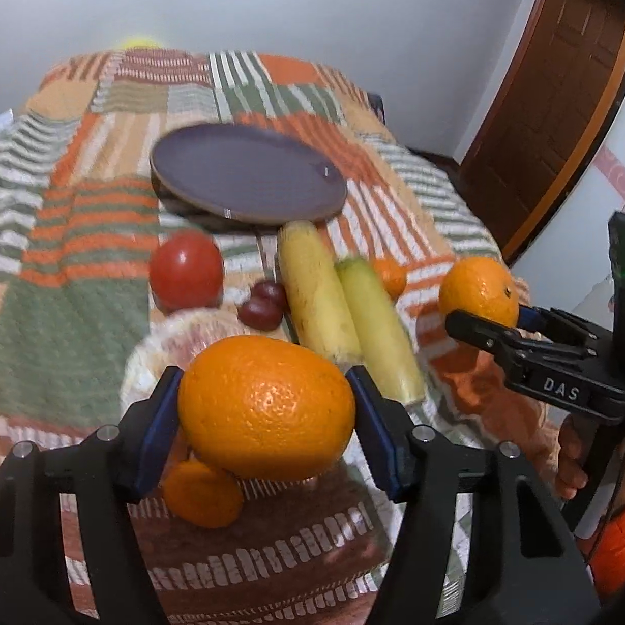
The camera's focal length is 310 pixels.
<question>Looking at the red tomato, how wide is it in mm?</question>
<answer>44</answer>
<question>The red tomato or the dark purple plate, which one's closer?</question>
<answer>red tomato</answer>
<question>Between the striped patchwork blanket near [13, 306] and the dark purple plate near [247, 174], how far is it in mm?</question>
<answer>234</answer>
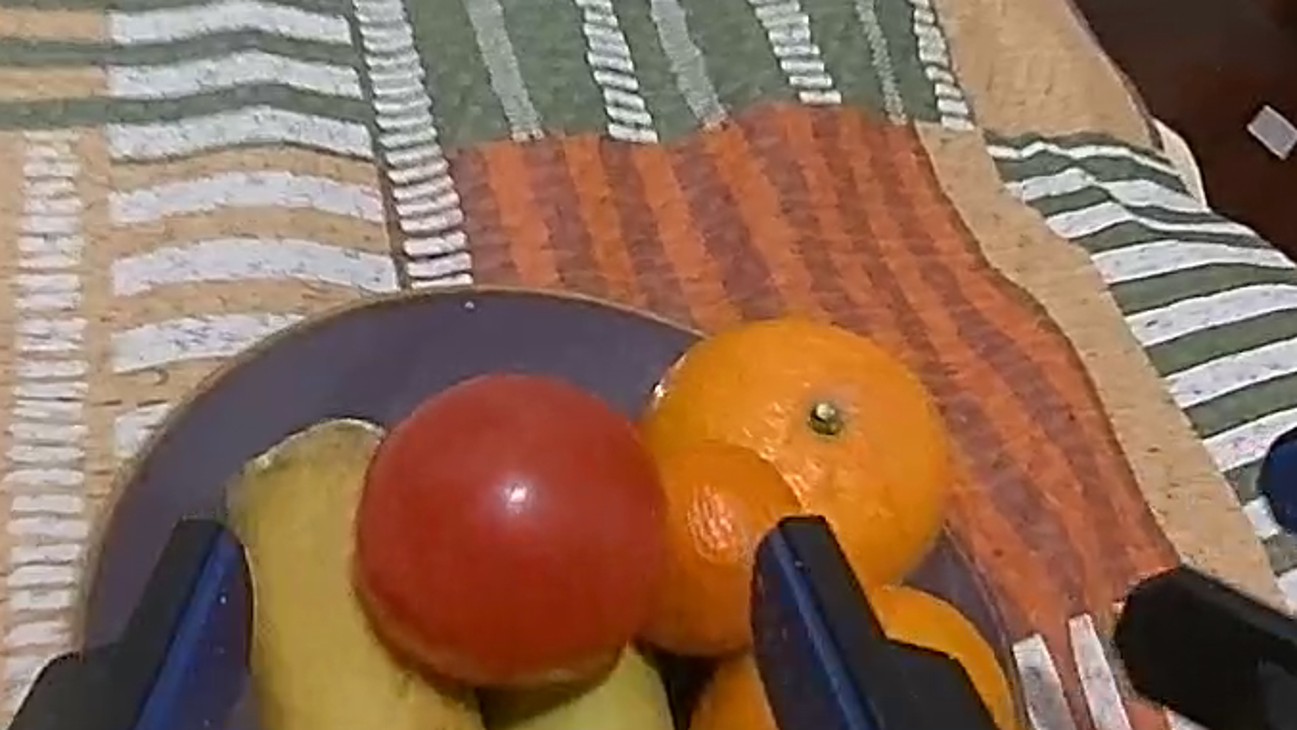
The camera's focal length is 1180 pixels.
<question>The red tomato or the orange near [817, 399], which one's closer?</question>
<answer>red tomato</answer>
<question>Between the orange near [817, 399] and the red tomato near [508, 529], how far is it in mm?</question>
<answer>86</answer>
